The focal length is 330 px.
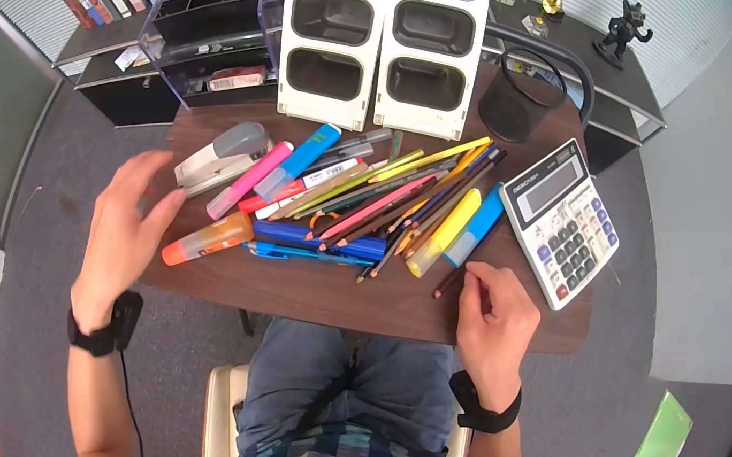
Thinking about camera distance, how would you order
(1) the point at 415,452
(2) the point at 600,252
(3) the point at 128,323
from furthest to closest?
(1) the point at 415,452 > (2) the point at 600,252 > (3) the point at 128,323

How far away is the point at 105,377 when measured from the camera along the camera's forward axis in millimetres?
219

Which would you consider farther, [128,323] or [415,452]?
[415,452]

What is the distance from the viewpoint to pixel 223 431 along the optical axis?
1.710ft

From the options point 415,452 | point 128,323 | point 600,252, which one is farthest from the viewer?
point 415,452

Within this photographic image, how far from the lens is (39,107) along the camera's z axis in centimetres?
115.6

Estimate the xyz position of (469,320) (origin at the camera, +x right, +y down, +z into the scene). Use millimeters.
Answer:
(102, 86, 298)

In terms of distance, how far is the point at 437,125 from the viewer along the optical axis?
362 mm

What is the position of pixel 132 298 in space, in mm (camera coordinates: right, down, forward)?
(-235, 71, 267)

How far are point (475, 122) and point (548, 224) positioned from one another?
0.155 metres

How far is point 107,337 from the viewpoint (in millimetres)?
230

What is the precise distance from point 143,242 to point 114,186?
5.9cm

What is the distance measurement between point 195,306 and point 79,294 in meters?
0.904

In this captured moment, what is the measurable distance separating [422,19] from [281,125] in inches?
9.19

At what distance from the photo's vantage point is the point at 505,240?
0.358 metres

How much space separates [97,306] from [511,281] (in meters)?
0.379

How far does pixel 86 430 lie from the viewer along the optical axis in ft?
0.635

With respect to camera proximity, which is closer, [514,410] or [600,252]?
[514,410]

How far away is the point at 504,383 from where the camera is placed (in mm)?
283

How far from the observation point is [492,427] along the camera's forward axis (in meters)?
0.283

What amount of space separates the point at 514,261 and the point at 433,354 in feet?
0.805

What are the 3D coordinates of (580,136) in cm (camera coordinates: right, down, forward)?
(33.5, -14.2, 41.3)
